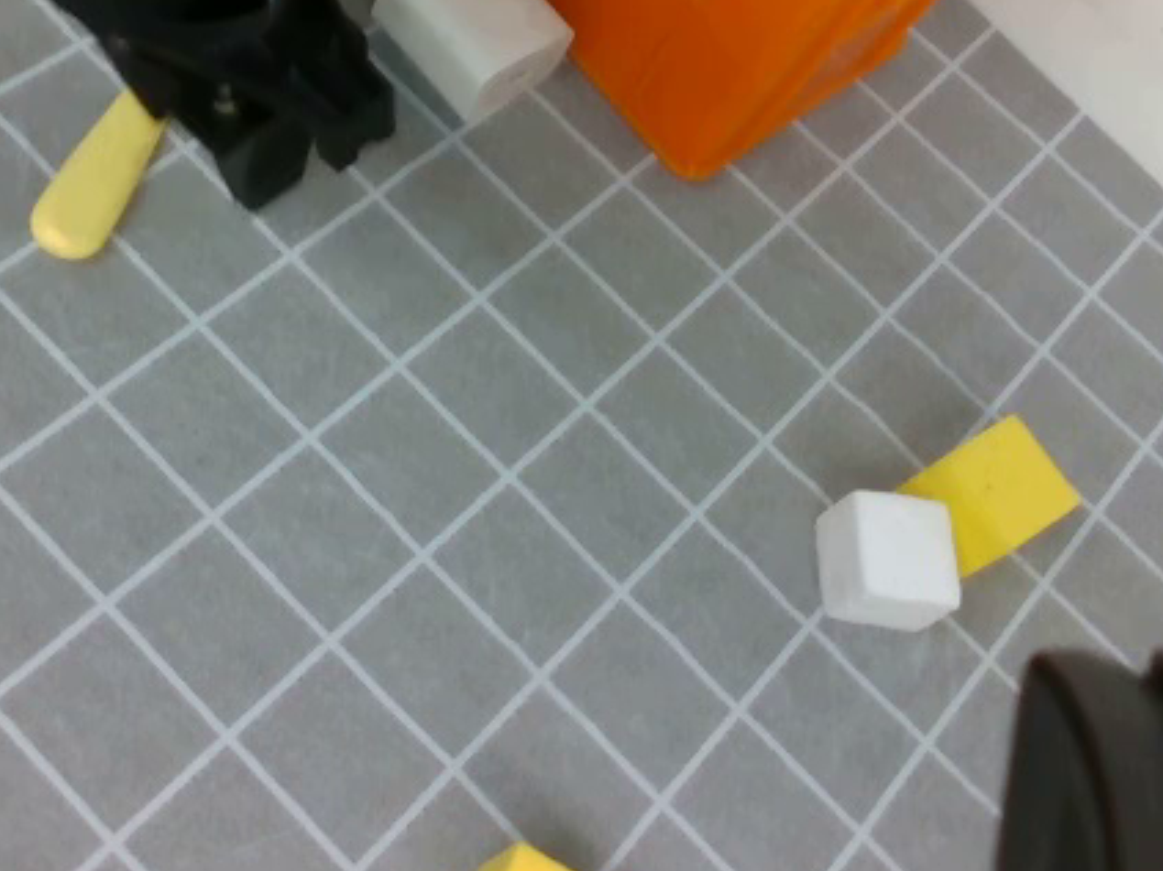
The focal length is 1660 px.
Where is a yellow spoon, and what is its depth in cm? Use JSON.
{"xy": [83, 201], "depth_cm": 49.0}
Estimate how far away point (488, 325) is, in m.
0.523
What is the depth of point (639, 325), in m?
0.542
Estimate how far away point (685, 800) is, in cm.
47.2
